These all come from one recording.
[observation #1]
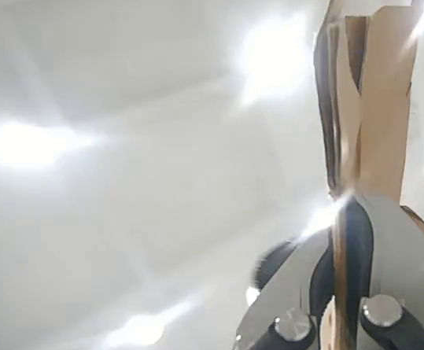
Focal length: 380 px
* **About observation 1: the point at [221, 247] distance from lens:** 4.14 m.
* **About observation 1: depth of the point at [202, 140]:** 3.96 m.
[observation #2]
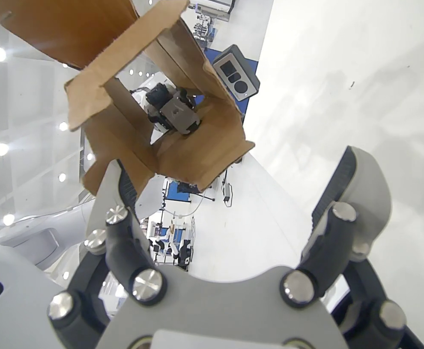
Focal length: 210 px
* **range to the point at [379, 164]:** 0.22 m.
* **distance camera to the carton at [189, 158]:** 0.16 m.
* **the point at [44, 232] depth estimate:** 0.48 m.
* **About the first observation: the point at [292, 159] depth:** 4.19 m.
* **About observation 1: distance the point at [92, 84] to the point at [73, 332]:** 2.33 m.
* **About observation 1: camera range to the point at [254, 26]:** 3.92 m.
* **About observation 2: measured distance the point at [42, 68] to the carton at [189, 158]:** 5.81 m.
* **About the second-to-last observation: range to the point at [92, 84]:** 3.72 m.
